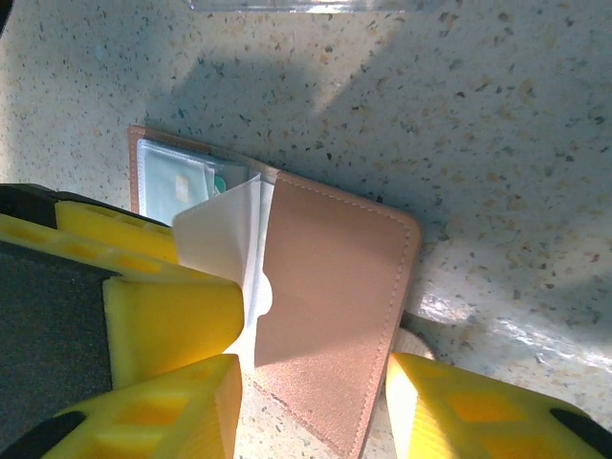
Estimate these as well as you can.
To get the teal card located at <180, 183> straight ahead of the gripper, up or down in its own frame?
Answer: up
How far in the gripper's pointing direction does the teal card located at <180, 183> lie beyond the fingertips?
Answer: 0.086 metres
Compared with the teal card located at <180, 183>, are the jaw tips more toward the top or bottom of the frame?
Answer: bottom
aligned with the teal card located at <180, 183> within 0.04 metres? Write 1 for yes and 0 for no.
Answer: 0
